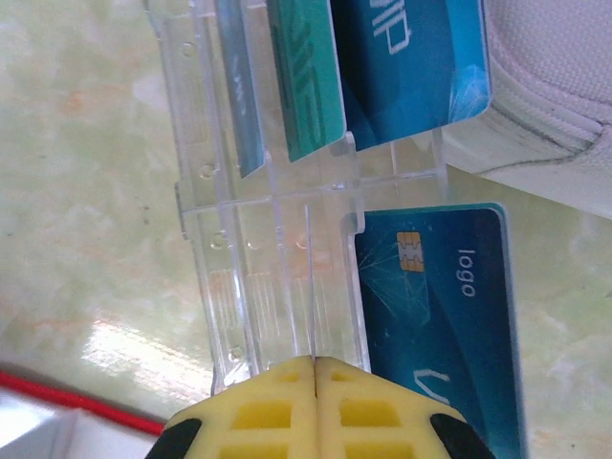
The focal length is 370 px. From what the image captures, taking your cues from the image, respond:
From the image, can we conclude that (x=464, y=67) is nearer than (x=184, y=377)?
Yes

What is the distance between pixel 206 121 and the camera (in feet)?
0.629

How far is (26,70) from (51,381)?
17.2 cm

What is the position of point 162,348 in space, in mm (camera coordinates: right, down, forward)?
(-81, 66, 205)

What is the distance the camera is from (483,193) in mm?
189

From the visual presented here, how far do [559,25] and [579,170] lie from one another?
4.6cm

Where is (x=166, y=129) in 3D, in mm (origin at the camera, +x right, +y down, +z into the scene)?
(-74, -53, 194)

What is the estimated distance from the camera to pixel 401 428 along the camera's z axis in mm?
60

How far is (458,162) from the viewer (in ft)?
0.568

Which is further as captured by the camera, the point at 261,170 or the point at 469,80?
the point at 261,170

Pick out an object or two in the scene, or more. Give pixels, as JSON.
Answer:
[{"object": "clear rack", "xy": [229, 239]}, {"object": "credit cards", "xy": [411, 67]}]

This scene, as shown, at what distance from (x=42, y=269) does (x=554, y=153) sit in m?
0.246

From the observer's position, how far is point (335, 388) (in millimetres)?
74

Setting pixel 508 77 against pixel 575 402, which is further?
pixel 575 402

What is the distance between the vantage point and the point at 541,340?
7.62 inches

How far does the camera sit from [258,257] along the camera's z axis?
0.196 meters

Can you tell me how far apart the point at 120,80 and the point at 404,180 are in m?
0.155

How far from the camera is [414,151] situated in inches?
7.24
